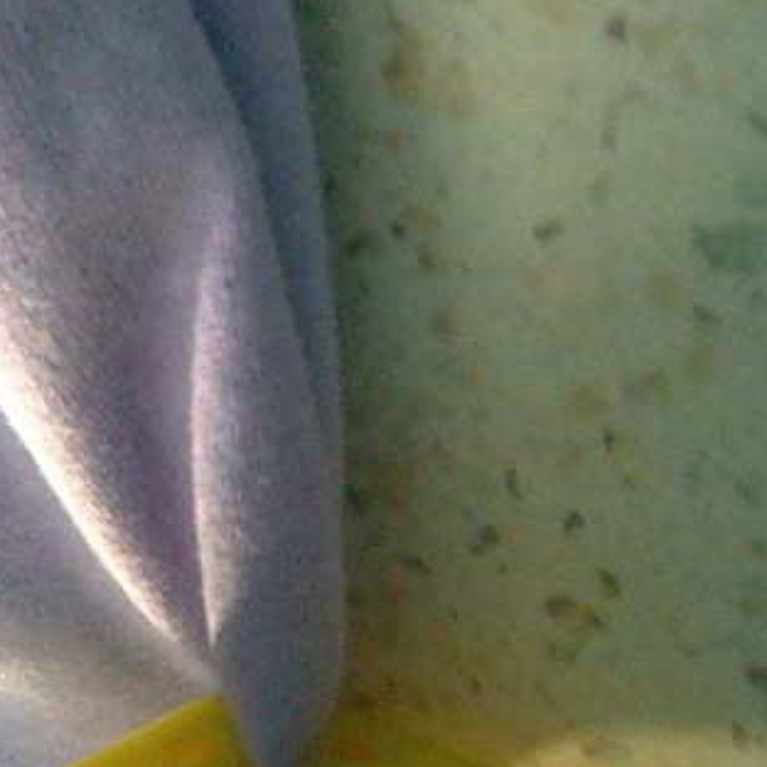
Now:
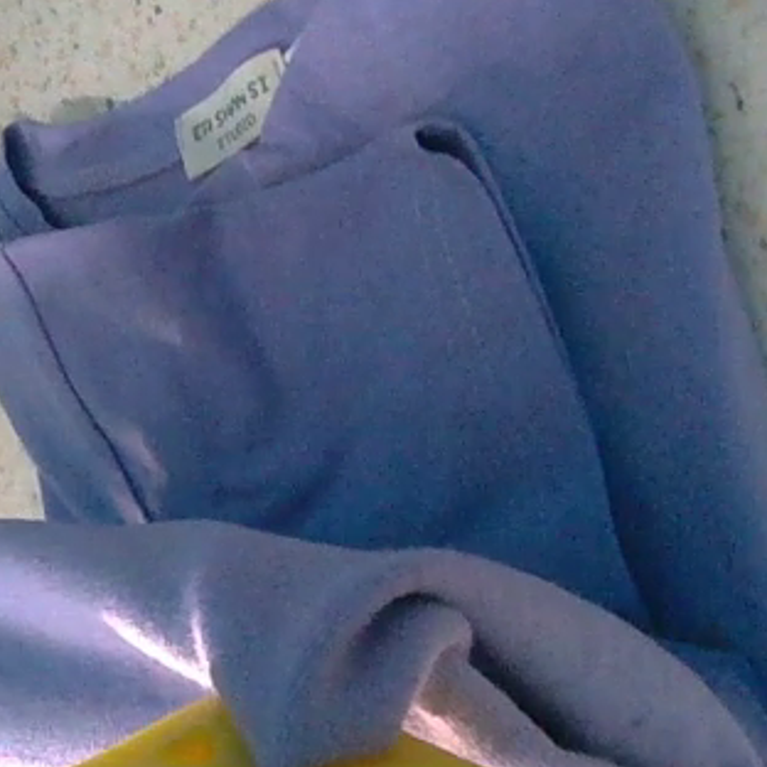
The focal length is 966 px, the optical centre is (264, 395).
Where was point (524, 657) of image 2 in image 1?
moved
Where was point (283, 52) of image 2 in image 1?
out of view
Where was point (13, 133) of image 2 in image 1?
out of view
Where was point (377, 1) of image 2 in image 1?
out of view
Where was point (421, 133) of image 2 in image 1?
out of view
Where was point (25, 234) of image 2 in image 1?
out of view
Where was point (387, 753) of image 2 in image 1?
on the gripper
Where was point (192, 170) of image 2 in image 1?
out of view
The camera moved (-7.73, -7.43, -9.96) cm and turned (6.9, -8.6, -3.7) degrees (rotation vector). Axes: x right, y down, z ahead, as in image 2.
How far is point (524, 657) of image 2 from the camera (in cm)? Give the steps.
In image 1: it moved, so can't triangulate
Depth by eye ≈ 12.2 cm
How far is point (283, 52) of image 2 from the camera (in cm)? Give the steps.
In image 1: out of view, so can't triangulate
Depth by eye ≈ 21.3 cm
